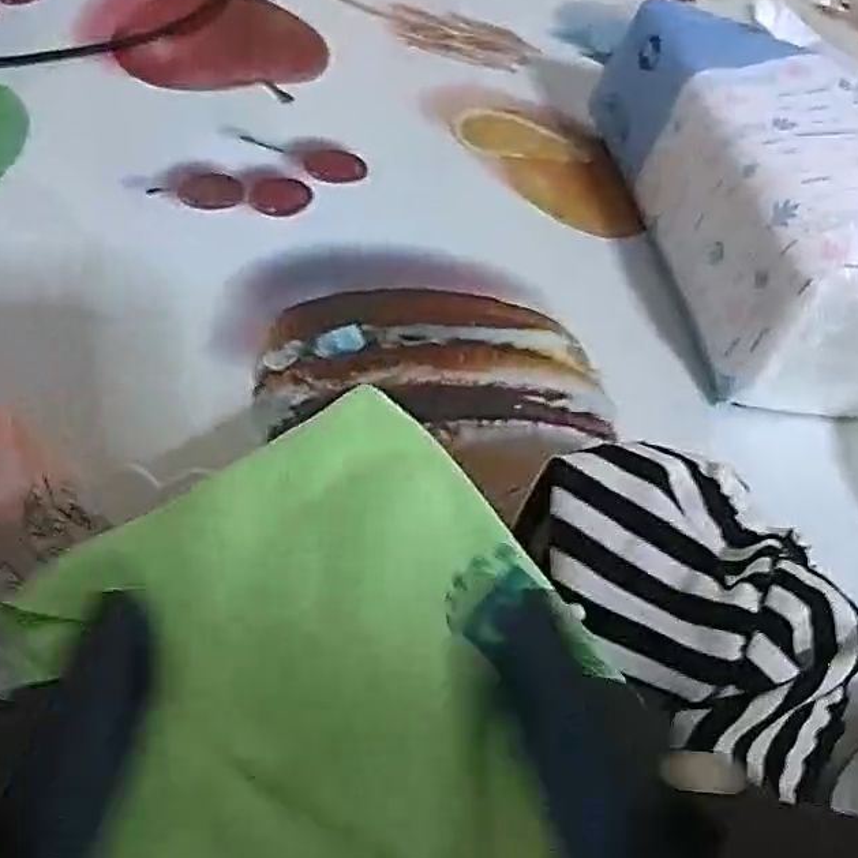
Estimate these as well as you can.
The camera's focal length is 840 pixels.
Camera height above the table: 15.8 cm
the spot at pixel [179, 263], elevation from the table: 0.0 cm
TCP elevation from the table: 3.5 cm
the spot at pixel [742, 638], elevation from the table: 3.6 cm
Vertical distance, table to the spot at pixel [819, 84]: 7.3 cm
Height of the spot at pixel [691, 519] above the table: 3.5 cm
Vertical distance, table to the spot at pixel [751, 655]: 3.6 cm
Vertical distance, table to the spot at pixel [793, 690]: 3.5 cm
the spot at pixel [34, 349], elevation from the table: 0.0 cm
